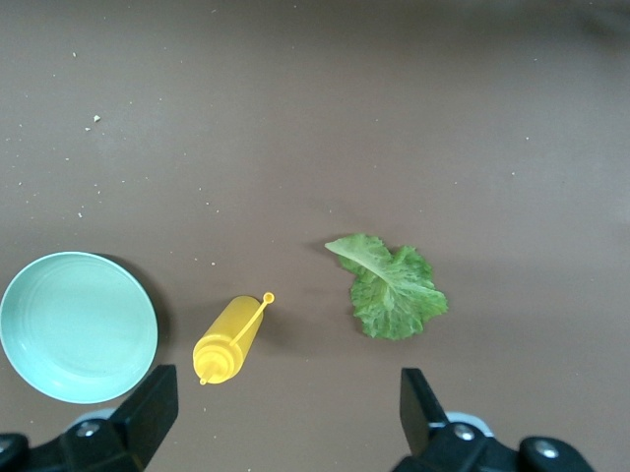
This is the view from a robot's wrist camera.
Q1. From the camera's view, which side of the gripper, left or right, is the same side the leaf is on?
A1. right

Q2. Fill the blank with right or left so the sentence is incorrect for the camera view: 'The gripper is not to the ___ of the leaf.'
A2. left

